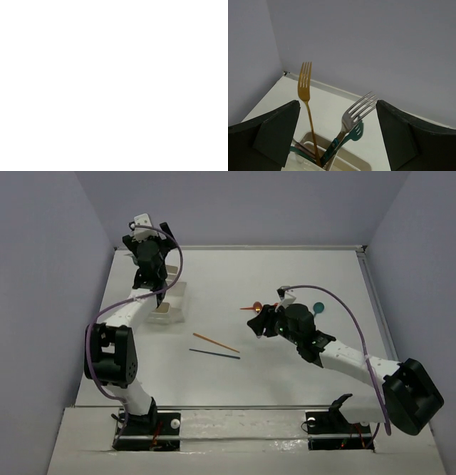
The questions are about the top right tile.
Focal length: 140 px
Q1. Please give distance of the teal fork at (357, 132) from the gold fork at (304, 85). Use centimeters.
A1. Just about 10.2 cm.

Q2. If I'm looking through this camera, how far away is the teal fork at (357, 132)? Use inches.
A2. The depth is 7.6 in.

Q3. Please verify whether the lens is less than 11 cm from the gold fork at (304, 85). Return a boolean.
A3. false

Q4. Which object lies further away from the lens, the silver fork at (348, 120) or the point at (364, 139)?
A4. The point at (364, 139) is the farther one.

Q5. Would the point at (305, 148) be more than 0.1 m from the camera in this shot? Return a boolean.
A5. true

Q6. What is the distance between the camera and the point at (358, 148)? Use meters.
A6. Estimated at 0.371 m.

